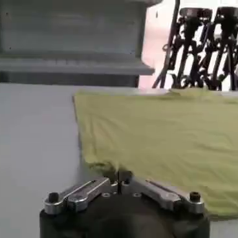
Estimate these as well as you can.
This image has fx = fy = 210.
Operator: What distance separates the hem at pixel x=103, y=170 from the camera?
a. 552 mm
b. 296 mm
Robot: b
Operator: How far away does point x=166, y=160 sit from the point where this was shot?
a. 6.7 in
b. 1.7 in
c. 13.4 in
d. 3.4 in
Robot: c
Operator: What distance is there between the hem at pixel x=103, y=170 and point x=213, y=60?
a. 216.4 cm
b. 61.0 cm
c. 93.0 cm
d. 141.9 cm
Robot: d
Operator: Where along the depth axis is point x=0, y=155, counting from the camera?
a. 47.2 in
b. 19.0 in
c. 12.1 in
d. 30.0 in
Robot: c
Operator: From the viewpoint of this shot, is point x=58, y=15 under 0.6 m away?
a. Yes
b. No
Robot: b
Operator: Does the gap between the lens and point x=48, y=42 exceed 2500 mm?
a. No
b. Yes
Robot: a
